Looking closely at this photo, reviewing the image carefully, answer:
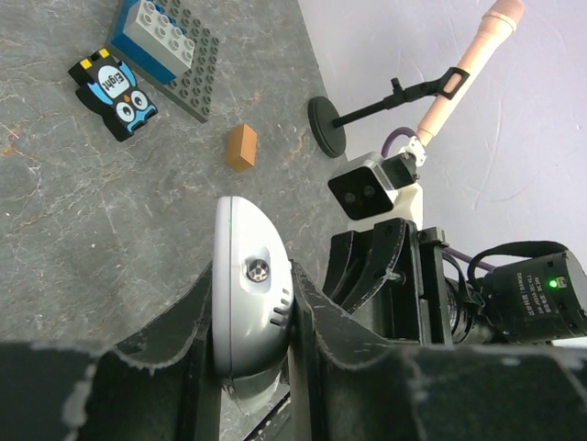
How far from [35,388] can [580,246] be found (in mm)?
833

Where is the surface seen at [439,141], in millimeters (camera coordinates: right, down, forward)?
(274, -148, 766)

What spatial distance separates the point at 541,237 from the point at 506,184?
0.109 meters

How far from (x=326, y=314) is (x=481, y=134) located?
0.740m

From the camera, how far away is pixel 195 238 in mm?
388

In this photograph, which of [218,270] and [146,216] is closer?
[218,270]

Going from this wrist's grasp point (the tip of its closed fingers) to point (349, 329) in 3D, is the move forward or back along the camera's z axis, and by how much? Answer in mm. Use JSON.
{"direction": "back", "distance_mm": 64}

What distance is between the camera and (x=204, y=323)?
0.090 metres

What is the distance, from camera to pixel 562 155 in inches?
26.99

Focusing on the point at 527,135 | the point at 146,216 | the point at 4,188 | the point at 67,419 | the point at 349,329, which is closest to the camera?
the point at 67,419

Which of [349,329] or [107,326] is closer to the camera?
[349,329]

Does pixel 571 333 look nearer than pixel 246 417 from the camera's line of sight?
Yes

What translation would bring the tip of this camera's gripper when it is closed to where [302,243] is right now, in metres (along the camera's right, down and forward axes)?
(0.025, 0.012, 0.416)

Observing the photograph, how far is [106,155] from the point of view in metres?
0.321

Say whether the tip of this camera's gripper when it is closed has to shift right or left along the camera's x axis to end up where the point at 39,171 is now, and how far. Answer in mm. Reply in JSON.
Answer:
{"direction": "left", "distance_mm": 169}

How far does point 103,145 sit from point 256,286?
280 millimetres

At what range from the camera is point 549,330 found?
0.879 feet

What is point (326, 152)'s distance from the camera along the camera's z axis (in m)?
0.707

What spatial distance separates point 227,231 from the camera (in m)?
0.103

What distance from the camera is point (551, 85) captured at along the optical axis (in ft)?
2.217

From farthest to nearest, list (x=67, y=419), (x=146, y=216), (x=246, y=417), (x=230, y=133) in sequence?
(x=230, y=133)
(x=246, y=417)
(x=146, y=216)
(x=67, y=419)

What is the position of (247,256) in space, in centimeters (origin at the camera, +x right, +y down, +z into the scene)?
(-1.2, 0.9, 10.1)

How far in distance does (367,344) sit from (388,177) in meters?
0.231

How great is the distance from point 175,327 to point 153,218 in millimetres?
286

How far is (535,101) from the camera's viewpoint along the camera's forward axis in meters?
0.689

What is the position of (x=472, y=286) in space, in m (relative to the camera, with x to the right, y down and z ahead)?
(0.132, 0.049, 0.302)

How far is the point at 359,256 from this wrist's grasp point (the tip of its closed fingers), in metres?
0.140
